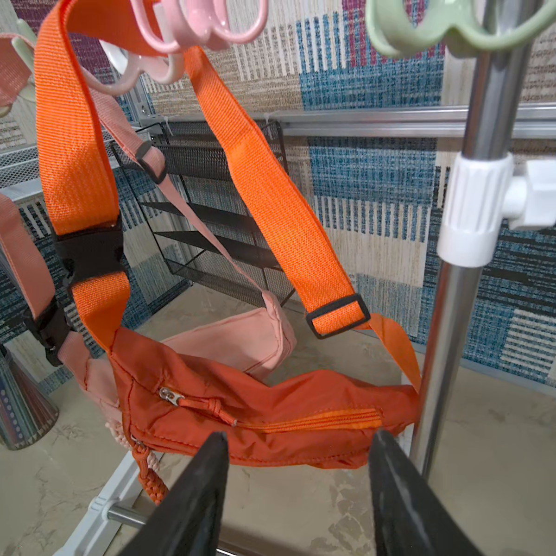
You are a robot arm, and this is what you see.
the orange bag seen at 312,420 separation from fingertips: 20.6 centimetres
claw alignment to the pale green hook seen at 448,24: 5.3 centimetres to the right, then 11.4 centimetres up
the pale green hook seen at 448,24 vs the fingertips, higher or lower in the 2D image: higher
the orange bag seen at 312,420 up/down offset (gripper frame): 15.1 centimetres down
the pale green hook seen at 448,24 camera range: 11.4 centimetres
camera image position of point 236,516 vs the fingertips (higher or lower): lower
